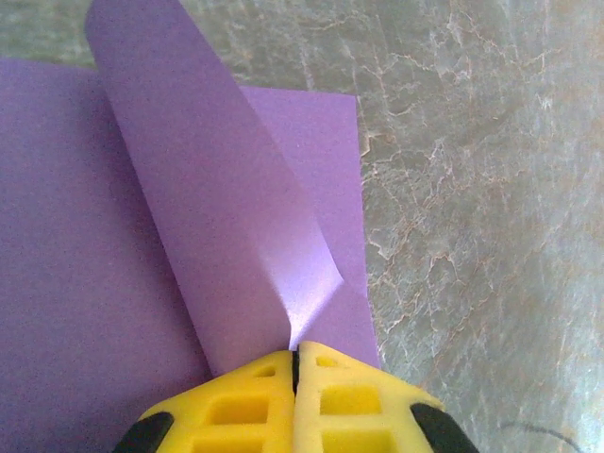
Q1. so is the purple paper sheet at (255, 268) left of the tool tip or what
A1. Yes

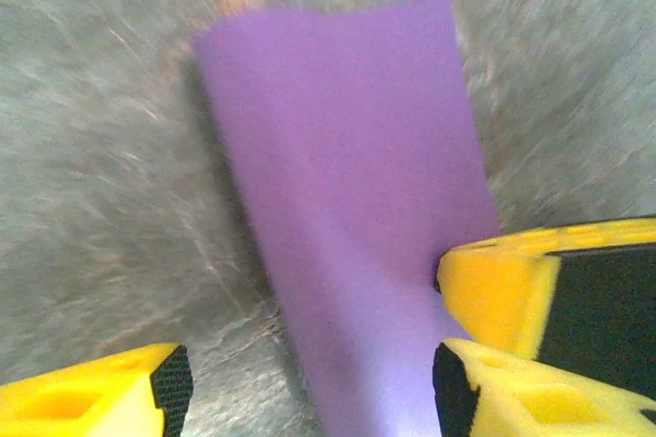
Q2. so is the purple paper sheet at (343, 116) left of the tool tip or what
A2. No

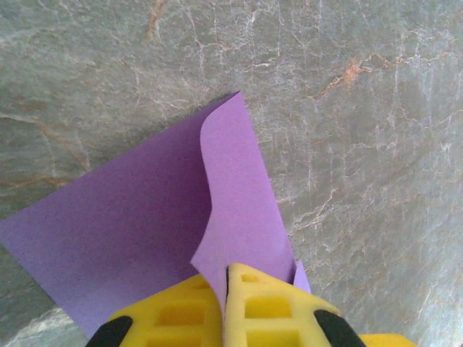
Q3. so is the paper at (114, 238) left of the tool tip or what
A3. Yes

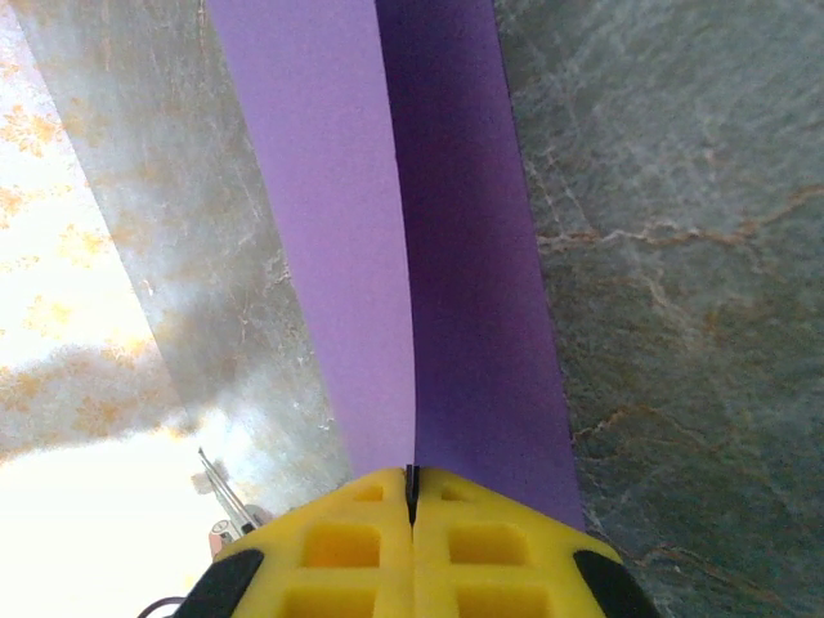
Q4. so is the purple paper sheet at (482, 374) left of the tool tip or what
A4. No

